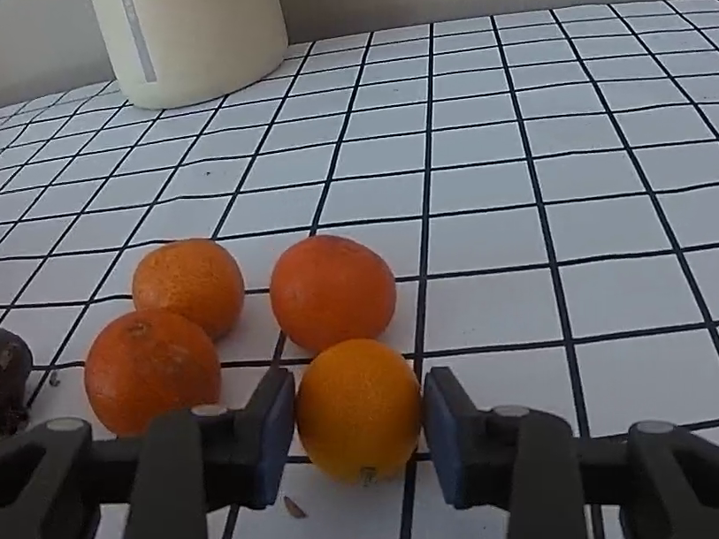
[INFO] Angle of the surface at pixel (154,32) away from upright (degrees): 3 degrees
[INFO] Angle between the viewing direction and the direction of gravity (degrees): 54 degrees
